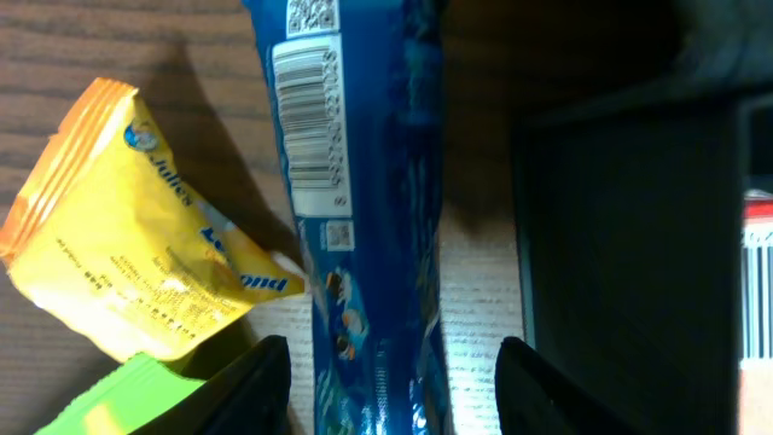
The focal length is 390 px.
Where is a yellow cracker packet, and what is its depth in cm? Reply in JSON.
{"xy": [127, 257], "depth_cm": 9.5}
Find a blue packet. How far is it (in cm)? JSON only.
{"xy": [350, 52], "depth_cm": 7.4}
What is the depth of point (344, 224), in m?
0.082
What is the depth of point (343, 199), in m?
0.081
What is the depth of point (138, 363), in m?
0.105
